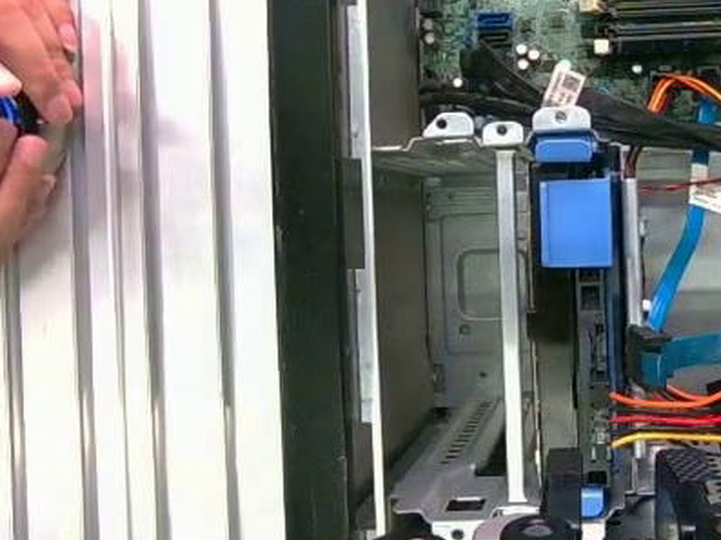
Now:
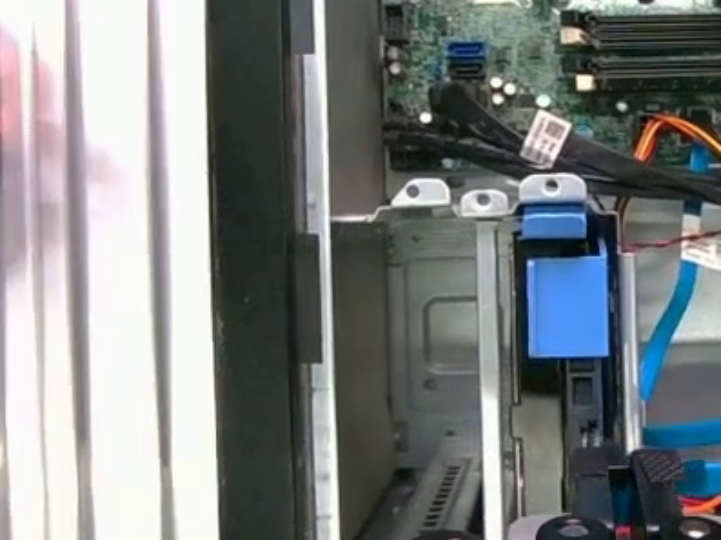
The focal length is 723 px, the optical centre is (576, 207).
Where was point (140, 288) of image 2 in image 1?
[205, 243]
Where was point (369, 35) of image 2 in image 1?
[406, 9]
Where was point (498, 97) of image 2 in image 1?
[523, 62]
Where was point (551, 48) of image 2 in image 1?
[571, 17]
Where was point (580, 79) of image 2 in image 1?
[597, 43]
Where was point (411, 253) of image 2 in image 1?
[446, 209]
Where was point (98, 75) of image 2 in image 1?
[167, 53]
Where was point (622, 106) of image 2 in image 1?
[637, 68]
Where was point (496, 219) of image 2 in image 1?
[513, 147]
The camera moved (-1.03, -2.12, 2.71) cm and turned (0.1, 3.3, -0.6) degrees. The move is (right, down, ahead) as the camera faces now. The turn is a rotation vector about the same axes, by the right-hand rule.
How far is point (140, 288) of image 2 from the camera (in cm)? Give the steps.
Same point in image 1: (205, 243)
Lens distortion: small
With the camera's turn undone = (205, 243) rotated by (-0.1, -3.3, 0.6) degrees = (150, 241)
Disparity in y = 241 − 288 = -47 px
Pixels from centre = 241 − 207 = 34 px
Depth = (focal length × move down − pixels from centre × move ahead) / disparity = (723 × (-2.12) − 34 × 2.71) / (-47) = (-1532.76 − 92.14) / (-47) = -1624.9 / (-47) = 34.6 cm
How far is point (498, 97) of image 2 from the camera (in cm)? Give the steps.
Same point in image 1: (523, 62)
Lens distortion: small
With the camera's turn undone = (523, 62) rotated by (-0.1, -3.3, 0.6) degrees = (482, 62)
Disparity in y = 62 − 97 = -35 px
Pixels from centre = 62 − 207 = -145 px
Depth = (focal length × move down − pixels from centre × move ahead) / disparity = (723 × (-2.12) − (-145) × 2.71) / (-35) = (-1532.76 − (-392.95)) / (-35) = -1139.81 / (-35) = 32.6 cm
